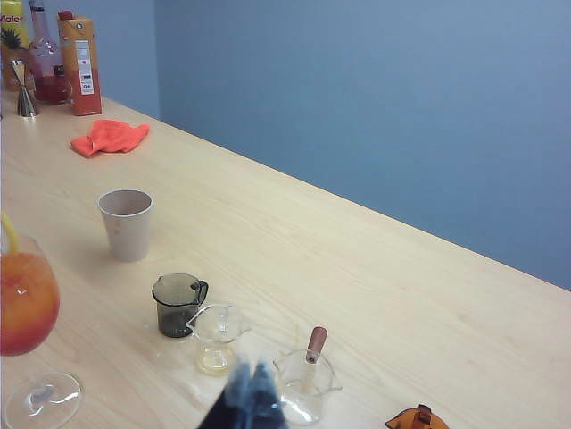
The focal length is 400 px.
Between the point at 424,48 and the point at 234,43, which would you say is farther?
the point at 234,43

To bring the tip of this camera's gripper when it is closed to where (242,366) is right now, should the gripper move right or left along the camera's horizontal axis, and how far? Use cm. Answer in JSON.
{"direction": "left", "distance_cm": 5.0}

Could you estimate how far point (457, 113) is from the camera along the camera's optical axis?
1.534 m

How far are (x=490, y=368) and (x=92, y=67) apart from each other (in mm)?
1079

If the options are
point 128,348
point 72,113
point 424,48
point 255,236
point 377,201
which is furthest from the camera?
point 377,201

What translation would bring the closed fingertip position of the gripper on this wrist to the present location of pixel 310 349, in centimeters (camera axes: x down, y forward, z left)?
(12.4, 38.6, -3.2)

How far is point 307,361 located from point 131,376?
203mm

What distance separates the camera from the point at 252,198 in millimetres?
834

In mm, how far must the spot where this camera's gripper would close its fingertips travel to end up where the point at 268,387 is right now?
418

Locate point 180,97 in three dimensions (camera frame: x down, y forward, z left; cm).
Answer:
(-62.5, 220.8, 59.7)

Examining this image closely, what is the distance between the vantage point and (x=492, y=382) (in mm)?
529

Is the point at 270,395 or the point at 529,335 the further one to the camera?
the point at 529,335

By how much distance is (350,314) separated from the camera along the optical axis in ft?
1.960

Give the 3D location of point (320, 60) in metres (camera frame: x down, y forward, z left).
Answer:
(-0.638, 1.700, -0.126)

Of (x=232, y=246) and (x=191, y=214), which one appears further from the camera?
(x=191, y=214)

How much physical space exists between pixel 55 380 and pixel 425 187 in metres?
1.545

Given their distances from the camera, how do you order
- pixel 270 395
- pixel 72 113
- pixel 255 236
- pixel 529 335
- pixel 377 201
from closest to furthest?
pixel 270 395
pixel 529 335
pixel 255 236
pixel 72 113
pixel 377 201

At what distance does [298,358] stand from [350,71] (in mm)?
1391

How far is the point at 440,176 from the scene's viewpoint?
1.669 metres

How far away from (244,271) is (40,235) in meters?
0.333

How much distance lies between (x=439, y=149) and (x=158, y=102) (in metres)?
1.559

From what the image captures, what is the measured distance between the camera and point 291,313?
584 millimetres

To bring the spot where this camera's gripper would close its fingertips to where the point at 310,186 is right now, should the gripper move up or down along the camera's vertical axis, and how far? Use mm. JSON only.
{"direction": "up", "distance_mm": 98}

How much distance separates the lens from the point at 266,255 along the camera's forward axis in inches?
27.06

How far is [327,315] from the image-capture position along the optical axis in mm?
588

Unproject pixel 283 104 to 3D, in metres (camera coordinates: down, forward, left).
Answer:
(-0.507, 1.887, 0.034)

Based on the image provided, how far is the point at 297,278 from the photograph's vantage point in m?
0.647
